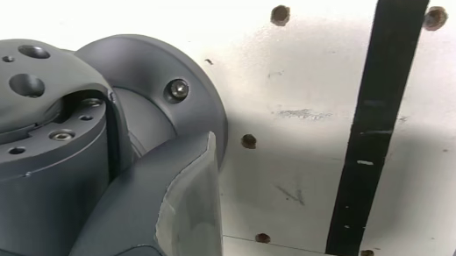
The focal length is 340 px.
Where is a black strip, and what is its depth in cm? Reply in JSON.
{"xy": [380, 124], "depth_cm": 17.0}
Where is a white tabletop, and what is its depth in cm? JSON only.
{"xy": [310, 72], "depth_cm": 16.6}
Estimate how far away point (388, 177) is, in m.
0.183
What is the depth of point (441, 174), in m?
0.175
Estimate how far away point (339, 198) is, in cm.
19.6
